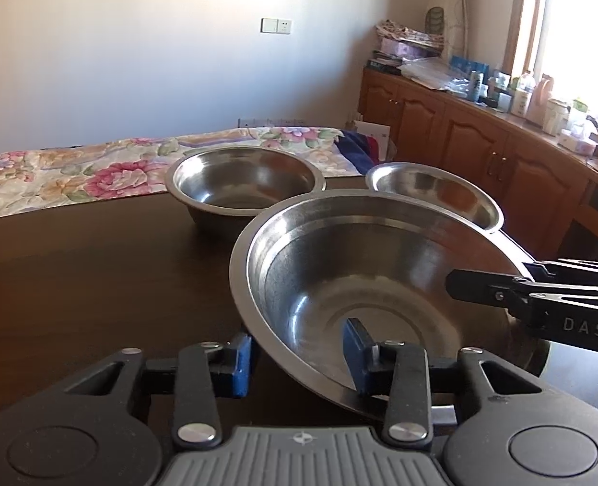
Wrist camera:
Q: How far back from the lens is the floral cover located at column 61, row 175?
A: 0.913 m
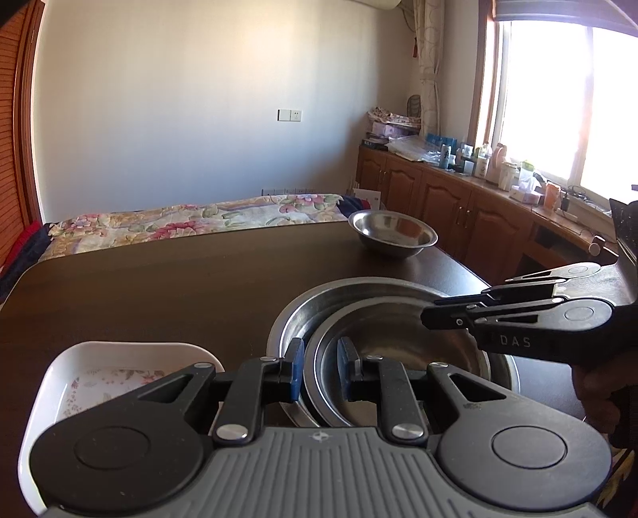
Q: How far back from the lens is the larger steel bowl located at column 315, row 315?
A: 0.201 m
